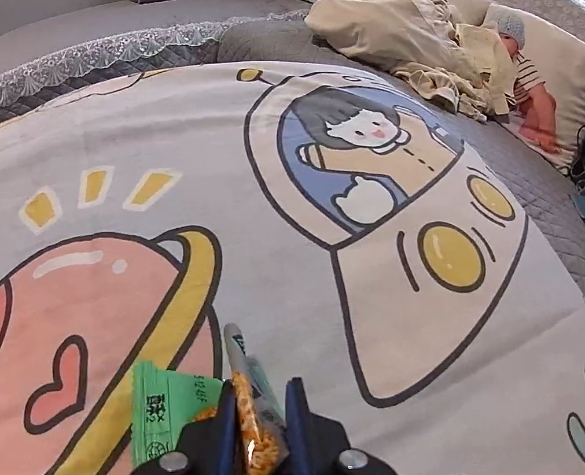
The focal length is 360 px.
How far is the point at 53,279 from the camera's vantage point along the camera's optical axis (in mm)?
152

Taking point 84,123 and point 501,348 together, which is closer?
point 501,348

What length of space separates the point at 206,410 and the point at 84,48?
1.115 metres

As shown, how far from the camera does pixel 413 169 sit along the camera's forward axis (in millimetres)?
246

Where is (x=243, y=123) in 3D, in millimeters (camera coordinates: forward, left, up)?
(257, 34, 87)

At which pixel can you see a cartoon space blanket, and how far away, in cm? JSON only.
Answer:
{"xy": [317, 283], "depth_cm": 17.0}

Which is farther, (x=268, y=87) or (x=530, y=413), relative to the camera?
(x=268, y=87)

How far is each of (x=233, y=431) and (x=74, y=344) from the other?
93mm

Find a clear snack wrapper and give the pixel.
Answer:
[254, 433]

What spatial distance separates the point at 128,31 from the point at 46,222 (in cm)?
106.3

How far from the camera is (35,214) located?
179 mm

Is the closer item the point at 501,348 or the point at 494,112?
the point at 501,348

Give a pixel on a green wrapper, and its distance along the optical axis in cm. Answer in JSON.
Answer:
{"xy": [166, 413], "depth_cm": 10.3}

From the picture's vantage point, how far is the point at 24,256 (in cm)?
15.8

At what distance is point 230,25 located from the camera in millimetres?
993

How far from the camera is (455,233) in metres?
0.207

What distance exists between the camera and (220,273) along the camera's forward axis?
16.8cm

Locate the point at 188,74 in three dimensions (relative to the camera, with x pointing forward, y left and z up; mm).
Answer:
(309, 95, 162)

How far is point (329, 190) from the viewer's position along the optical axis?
8.49 inches

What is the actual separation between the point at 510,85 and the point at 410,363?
87.2 cm
